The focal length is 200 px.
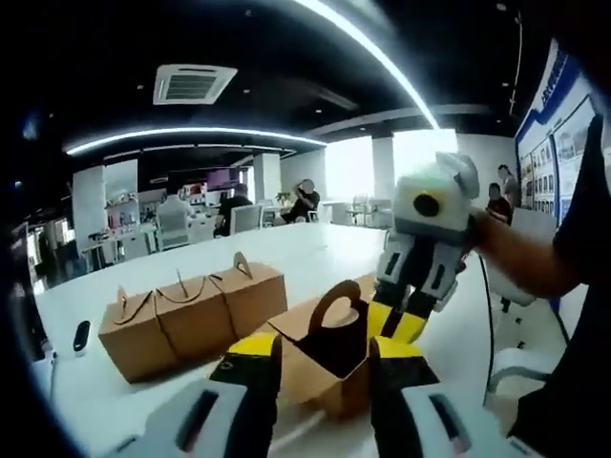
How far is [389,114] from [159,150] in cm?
502.0

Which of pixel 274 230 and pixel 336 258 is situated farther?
pixel 274 230

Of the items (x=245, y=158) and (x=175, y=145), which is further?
(x=245, y=158)

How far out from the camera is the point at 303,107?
3.02m

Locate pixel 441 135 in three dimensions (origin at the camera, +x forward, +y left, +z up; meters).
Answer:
(3.181, -2.523, 2.331)

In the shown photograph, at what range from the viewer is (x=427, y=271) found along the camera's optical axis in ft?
0.57

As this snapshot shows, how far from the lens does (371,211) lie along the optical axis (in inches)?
170.41

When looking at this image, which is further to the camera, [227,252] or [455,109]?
[455,109]

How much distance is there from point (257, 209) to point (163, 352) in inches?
87.71

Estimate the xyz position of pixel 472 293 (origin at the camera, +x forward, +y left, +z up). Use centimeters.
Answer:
(33.8, -32.8, -10.2)

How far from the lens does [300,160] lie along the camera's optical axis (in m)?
5.44

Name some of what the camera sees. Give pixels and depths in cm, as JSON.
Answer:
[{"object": "bench", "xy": [315, 250], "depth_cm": 71.9}]

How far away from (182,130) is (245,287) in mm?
3913

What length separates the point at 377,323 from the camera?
0.15 metres

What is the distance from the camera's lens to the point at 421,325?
134mm

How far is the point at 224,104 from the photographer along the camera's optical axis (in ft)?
7.67

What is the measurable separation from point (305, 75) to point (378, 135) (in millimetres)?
2585

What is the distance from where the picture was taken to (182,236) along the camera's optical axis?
86.10 inches
